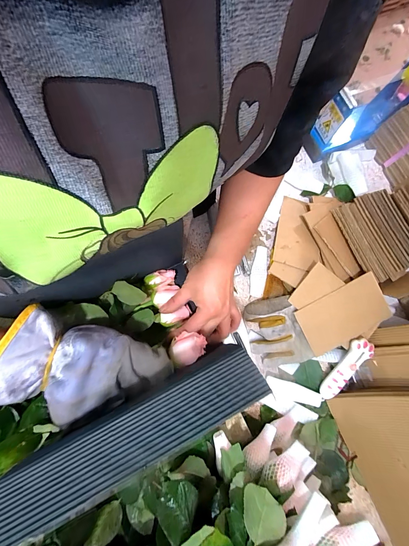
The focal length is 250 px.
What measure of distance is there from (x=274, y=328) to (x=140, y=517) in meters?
0.30

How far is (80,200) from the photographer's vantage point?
13.6 cm

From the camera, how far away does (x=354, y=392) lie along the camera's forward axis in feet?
1.30

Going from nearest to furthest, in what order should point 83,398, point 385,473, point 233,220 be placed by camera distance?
point 83,398, point 233,220, point 385,473

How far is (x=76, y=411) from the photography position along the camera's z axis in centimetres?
23.9

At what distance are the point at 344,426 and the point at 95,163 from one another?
0.48m

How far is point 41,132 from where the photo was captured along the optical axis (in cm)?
11.0

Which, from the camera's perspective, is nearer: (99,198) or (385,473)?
(99,198)

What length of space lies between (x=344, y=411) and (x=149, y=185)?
445 millimetres

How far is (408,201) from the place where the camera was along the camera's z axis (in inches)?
16.31

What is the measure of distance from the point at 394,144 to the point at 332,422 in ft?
1.63

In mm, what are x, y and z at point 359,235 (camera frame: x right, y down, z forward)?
(261, -62, 422)

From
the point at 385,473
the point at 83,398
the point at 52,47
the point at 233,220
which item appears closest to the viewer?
the point at 52,47

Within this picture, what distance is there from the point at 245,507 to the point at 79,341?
24.6 centimetres

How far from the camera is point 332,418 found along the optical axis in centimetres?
39.3

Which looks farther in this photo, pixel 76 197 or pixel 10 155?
pixel 76 197

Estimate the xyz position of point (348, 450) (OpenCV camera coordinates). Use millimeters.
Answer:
(221, 272, 386)

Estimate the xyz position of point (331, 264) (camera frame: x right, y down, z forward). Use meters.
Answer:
(0.215, -0.014, 0.426)

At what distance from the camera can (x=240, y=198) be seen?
29.8 cm

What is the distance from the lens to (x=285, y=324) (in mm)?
383

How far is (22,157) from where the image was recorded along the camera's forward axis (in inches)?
4.36

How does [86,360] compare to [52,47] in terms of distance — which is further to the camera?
[86,360]

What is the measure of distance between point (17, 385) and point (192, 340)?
176mm
